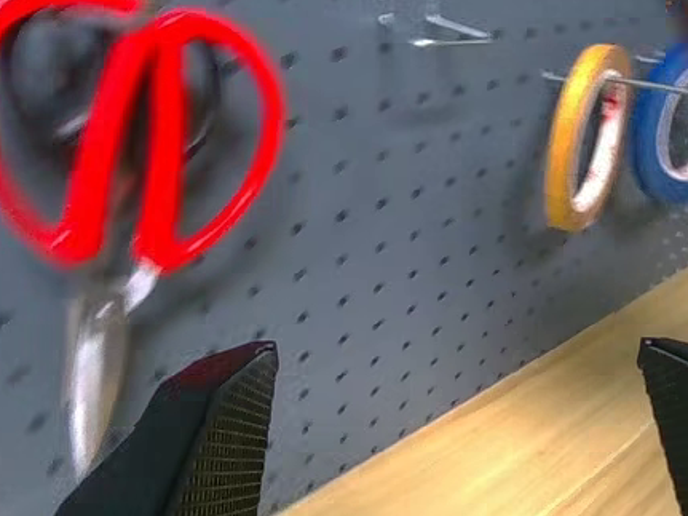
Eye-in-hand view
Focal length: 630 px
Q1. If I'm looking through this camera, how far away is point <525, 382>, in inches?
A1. 17.4

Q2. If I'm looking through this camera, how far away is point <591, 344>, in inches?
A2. 18.9

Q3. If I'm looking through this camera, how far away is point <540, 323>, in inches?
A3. 17.8

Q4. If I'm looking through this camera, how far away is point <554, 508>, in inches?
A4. 13.5

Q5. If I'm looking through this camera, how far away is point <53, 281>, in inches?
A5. 9.2

